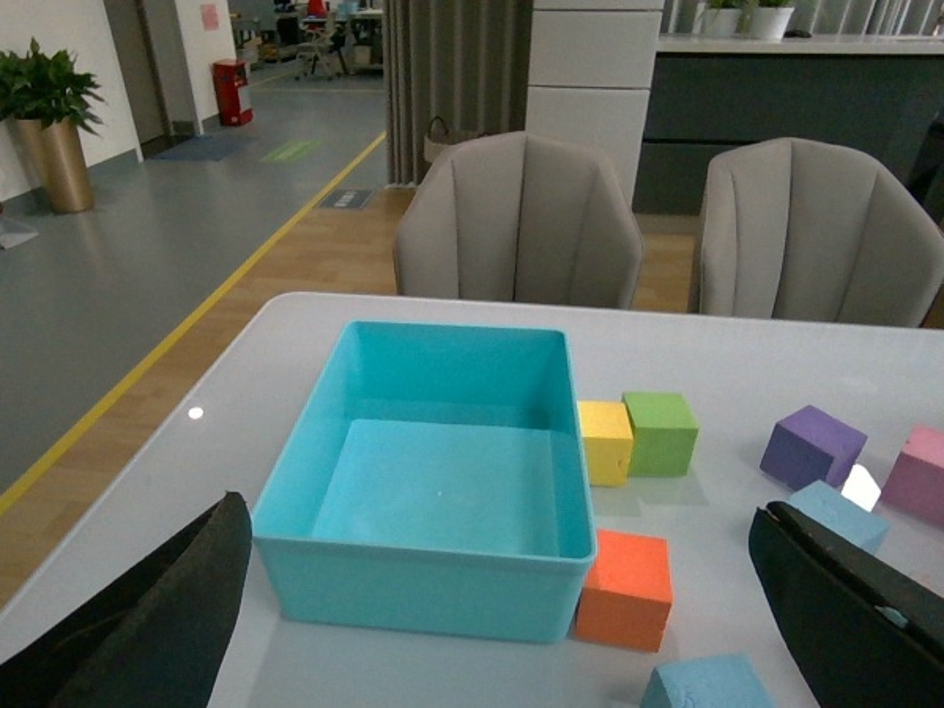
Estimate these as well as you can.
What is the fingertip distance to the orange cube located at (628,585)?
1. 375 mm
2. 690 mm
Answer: 1
